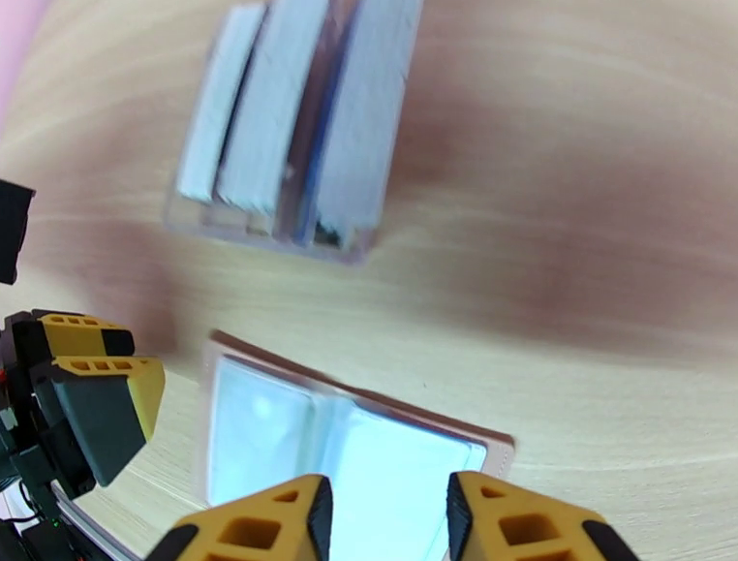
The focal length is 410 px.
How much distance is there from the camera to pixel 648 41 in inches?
5.27

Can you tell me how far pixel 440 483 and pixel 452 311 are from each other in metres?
0.078

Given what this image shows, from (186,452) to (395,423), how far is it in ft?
0.446

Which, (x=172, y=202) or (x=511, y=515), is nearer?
(x=511, y=515)

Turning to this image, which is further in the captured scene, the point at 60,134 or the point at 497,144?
the point at 60,134

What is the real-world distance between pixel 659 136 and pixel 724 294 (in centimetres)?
7.8

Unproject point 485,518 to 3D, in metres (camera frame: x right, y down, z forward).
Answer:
(0.022, 0.045, 0.065)

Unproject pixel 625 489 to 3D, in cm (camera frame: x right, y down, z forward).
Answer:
(11.9, 9.8, 14.2)

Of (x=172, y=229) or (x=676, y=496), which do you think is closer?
(x=676, y=496)

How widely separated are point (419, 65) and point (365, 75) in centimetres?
9.1

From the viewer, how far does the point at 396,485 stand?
0.554 ft

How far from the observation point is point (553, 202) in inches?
6.04

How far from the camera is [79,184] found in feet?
0.801

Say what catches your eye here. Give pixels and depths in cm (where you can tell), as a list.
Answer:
- stand (264, 241)
- credit cards (274, 119): 11.5 cm

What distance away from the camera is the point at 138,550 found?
0.240 metres

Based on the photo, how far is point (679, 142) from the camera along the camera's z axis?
0.438 ft

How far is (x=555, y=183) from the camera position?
0.501 ft

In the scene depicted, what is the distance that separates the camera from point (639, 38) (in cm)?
13.5
